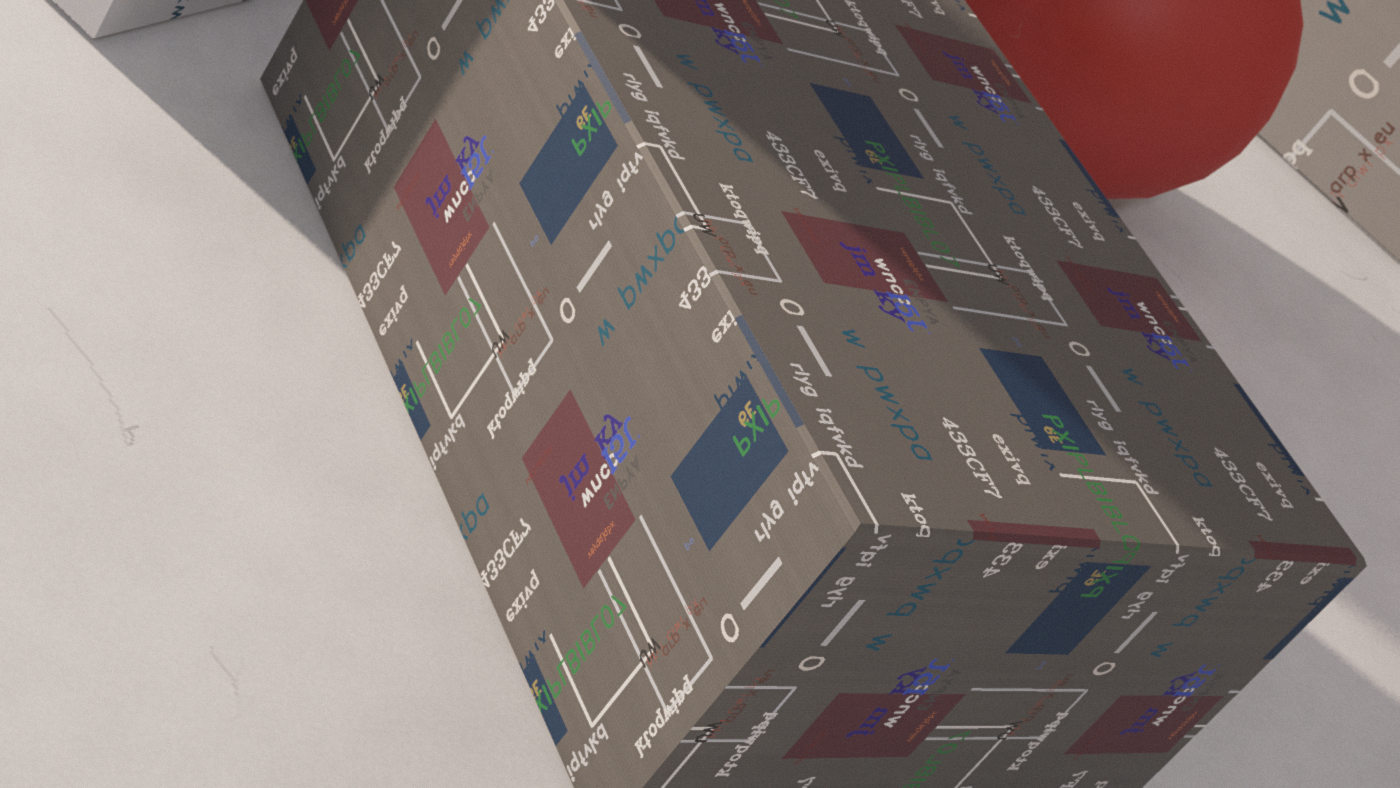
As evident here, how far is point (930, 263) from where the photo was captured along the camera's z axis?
1.146 ft

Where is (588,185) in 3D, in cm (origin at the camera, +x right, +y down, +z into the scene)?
(-1.6, -2.9, 33.7)

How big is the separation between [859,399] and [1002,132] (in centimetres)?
10.1

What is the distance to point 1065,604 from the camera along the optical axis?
1.071ft

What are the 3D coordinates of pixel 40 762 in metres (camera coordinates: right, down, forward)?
(-0.078, 0.043, 0.284)

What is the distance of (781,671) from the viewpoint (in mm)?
309

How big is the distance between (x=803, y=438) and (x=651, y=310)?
0.118 feet

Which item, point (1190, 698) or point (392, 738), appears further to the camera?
point (1190, 698)

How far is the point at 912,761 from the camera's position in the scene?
0.344 metres

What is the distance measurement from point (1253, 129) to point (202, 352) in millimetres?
270

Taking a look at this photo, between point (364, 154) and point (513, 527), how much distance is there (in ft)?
0.244

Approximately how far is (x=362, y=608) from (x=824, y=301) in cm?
7.6

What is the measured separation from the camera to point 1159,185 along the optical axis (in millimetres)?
534

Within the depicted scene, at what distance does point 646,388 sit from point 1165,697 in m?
0.098

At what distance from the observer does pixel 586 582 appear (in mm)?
330

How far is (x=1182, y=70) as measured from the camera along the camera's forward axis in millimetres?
509

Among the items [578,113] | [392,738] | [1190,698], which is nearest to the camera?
[392,738]

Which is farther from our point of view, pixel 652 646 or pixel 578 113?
pixel 578 113

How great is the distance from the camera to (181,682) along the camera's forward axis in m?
0.305

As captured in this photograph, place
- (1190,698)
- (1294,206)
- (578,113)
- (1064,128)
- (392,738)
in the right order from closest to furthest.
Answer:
(392,738) < (578,113) < (1190,698) < (1064,128) < (1294,206)

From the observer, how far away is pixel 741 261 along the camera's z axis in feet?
1.051

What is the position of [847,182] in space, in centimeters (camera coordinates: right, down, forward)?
(2.2, -3.1, 35.4)

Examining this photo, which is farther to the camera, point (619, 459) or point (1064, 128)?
point (1064, 128)
